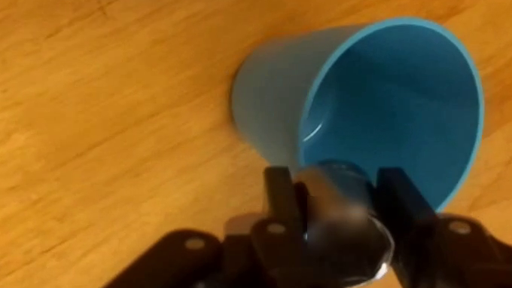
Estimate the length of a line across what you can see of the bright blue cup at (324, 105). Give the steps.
Physical span ≈ 9.8 cm
Endpoints: (230, 98), (483, 119)
Apparent span = √((483 − 230)² + (119 − 98)²) = 254 px
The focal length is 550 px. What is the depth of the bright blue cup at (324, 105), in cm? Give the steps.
Depth = focal length × physical span / apparent span = 550 × 9.8 / 254 = 21.2 cm
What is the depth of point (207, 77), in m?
0.236
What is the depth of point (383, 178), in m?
0.163
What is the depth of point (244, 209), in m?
0.259
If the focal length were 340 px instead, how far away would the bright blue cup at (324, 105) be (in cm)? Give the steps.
Depth = focal length × physical span / apparent span = 340 × 9.8 / 254 = 13.1 cm
